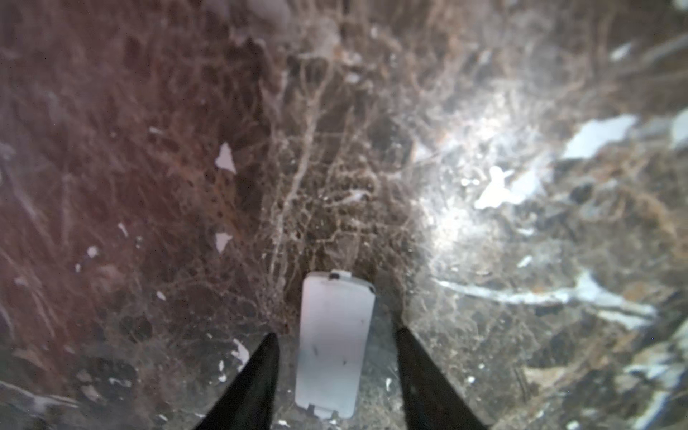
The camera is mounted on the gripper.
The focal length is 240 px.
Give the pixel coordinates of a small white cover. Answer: (335,342)
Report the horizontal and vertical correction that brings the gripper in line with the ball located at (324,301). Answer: I can't see the ball here.
